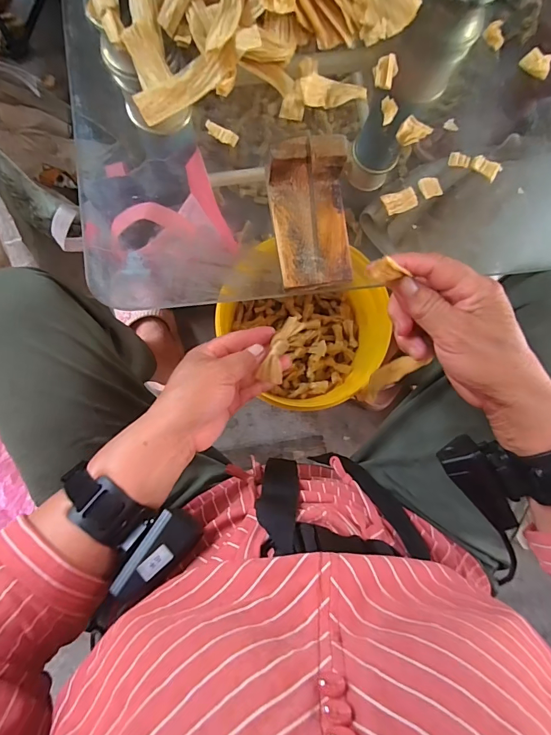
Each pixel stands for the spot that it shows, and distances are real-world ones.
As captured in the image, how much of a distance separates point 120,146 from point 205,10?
1.038 feet

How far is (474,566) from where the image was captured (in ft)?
1.24

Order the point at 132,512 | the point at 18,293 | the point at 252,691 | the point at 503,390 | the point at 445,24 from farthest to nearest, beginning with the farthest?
the point at 445,24 > the point at 18,293 > the point at 132,512 > the point at 503,390 > the point at 252,691

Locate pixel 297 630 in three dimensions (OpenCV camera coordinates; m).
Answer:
(0.012, 0.140, 0.215)

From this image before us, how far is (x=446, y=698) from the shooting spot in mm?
164

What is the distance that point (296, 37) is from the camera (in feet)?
1.21

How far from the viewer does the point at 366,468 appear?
0.44 meters

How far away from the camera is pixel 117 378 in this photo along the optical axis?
0.38m

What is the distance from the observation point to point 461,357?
266 millimetres

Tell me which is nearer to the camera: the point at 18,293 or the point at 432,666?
the point at 432,666

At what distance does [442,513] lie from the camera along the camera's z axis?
1.273ft

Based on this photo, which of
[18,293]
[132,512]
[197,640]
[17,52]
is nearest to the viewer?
[197,640]

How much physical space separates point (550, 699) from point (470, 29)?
0.58 m

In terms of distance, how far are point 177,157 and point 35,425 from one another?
429 mm

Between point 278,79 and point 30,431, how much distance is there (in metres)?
0.38

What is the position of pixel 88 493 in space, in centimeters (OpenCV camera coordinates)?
(-13.4, 9.1, 29.0)

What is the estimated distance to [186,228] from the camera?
0.50 meters

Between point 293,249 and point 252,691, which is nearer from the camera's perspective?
point 252,691

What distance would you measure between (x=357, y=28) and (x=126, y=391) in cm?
39.5

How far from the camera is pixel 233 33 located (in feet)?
1.11

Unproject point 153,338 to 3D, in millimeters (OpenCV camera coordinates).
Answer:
(-216, -51, 718)

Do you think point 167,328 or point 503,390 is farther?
point 167,328

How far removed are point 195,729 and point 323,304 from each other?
2.093 feet
